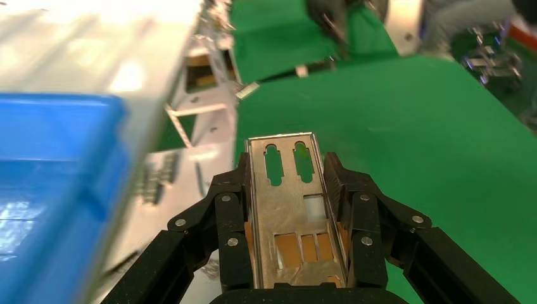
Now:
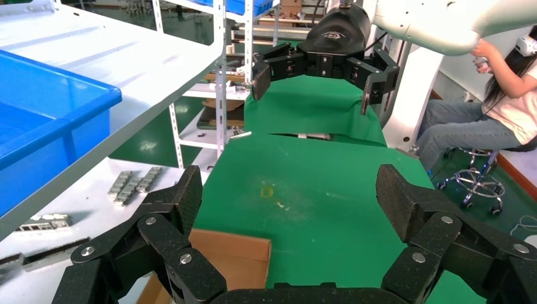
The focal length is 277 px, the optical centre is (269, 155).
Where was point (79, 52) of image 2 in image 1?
[33, 54]
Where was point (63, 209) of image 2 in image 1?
hidden
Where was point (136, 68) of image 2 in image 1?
[113, 52]
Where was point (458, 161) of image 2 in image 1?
[463, 45]
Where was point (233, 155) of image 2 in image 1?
[251, 116]
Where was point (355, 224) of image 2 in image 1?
[413, 154]
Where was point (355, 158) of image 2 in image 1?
[382, 78]
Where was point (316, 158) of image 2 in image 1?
[341, 91]
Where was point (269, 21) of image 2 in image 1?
out of view
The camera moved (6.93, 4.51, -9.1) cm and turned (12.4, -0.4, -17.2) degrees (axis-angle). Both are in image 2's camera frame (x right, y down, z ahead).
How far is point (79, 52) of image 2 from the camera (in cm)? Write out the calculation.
In image 1: (33, 54)
Lens distortion: small
Corrected for the turn = (33, 54) rotated by (-12.4, 0.4, 17.2) degrees = (82, 59)
Parallax in y = 59 - 52 = 7 px, too small to triangulate
Depth by eye: about 51.1 cm
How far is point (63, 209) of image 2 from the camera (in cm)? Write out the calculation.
In image 1: hidden, so can't triangulate
Depth by eye: about 77.4 cm
